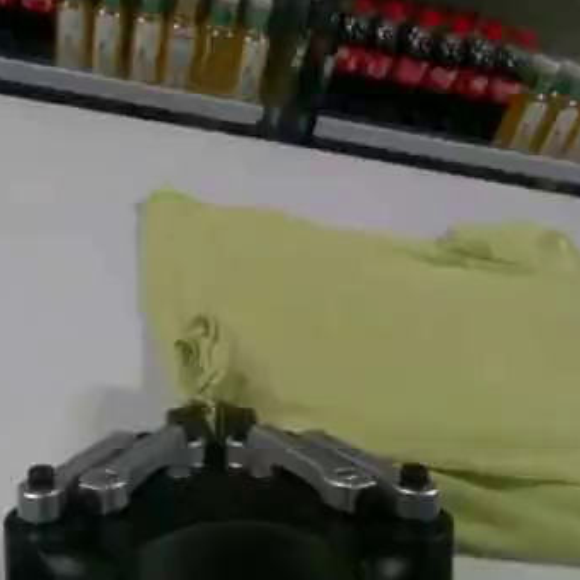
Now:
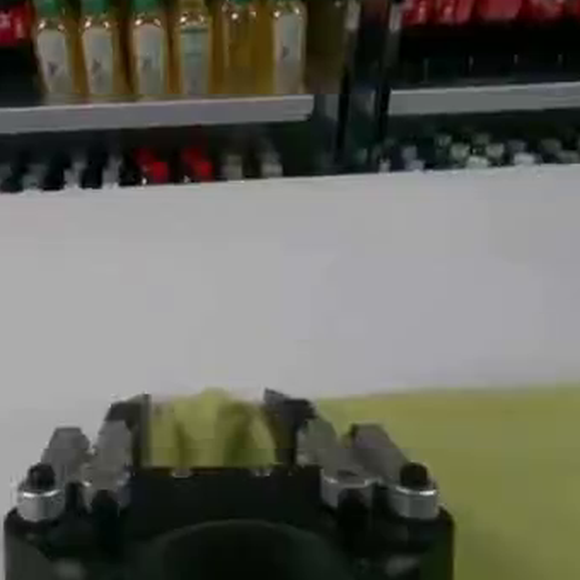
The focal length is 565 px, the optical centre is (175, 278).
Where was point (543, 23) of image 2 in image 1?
[437, 93]
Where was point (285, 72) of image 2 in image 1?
[246, 86]
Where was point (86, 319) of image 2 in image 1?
[98, 161]
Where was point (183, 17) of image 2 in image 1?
[176, 25]
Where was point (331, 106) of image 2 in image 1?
[275, 118]
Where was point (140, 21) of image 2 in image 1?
[143, 19]
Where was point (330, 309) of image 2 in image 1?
[231, 185]
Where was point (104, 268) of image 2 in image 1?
[109, 145]
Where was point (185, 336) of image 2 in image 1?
[152, 177]
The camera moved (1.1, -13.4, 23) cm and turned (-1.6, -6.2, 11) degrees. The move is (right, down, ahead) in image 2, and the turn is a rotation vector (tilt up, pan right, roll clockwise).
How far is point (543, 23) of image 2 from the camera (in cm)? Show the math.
Match in image 1: (437, 93)
Lens distortion: small
Without the rotation = (437, 93) rotated by (1.6, 6.2, -11) degrees = (473, 9)
Disparity in x = 473 - 543 = -70 px
Pixels from centre = 473 - 175 = 298 px
Depth = (focal length × move right - pixels from centre × move ahead) / disparity = (565 × 1.1 - 298 × 23) / (-70) = (621.5 - 6854) / (-70) = -6232.5 / (-70) = 89.0 cm
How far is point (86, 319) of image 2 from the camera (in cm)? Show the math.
Match in image 1: (98, 161)
Lens distortion: small
Without the rotation = (98, 161) rotated by (1.6, 6.2, -11) degrees = (137, 157)
Disparity in y = 157 - 319 = -162 px
Pixels from centre = 157 - 278 = -121 px
Depth = (focal length × move down - pixels from centre × move ahead) / disparity = (565 × (-13.4) - (-121) × 23) / (-162) = (-7571 - (-2783)) / (-162) = -4788 / (-162) = 29.6 cm
